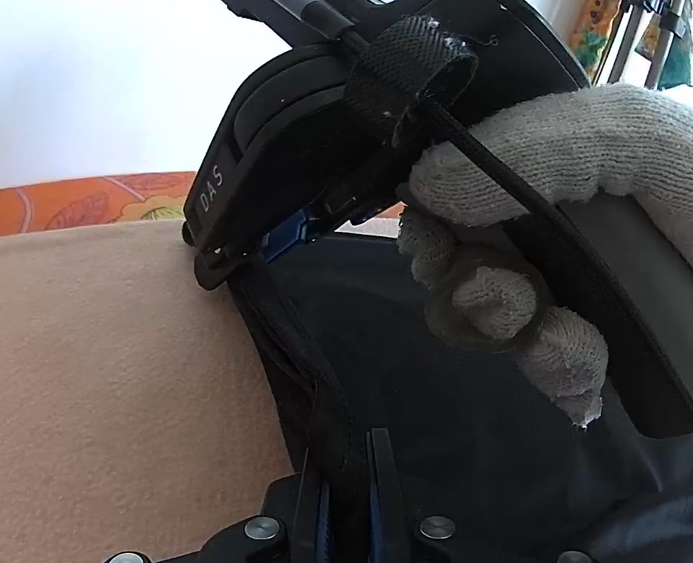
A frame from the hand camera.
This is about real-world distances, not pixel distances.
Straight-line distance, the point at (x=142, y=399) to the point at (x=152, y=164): twenty-two centimetres.
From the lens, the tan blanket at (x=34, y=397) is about fourteen centimetres away.
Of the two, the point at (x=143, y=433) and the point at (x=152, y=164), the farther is the point at (x=152, y=164).
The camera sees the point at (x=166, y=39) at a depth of twenty-five centimetres.
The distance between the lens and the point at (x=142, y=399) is fifteen centimetres.
